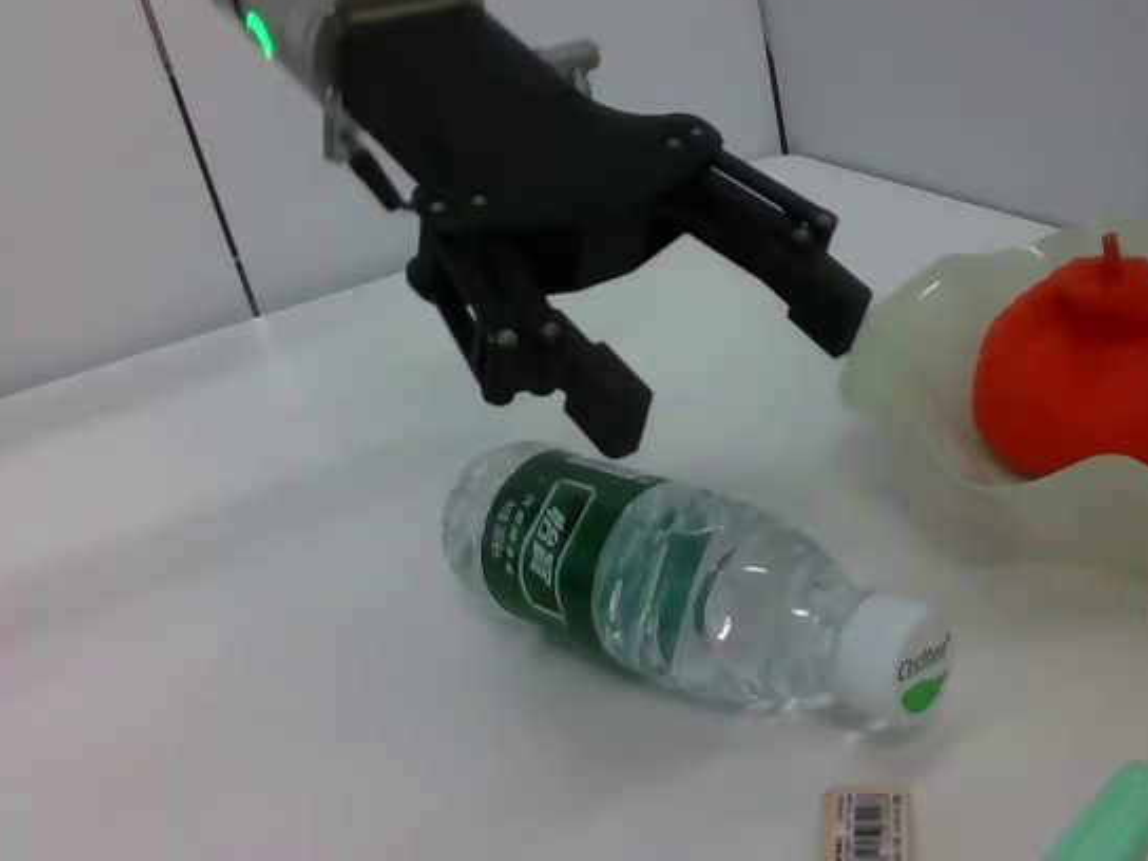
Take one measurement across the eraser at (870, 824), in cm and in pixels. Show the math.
Actual span ≈ 2.0 cm
Edge pixels: (824, 824), (908, 824)
Span in the image = 908 − 824 = 84 px
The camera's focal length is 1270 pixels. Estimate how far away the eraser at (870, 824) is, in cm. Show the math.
Distance from the camera = focal length × actual span ÷ span in the image = 1270 × 2.0 ÷ 84 = 30.2 cm
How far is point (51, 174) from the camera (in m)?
0.758
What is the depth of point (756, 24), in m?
0.913
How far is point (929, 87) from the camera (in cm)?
75.9
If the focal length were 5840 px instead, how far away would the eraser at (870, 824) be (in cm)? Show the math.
Distance from the camera = focal length × actual span ÷ span in the image = 5840 × 2.0 ÷ 84 = 139.0 cm
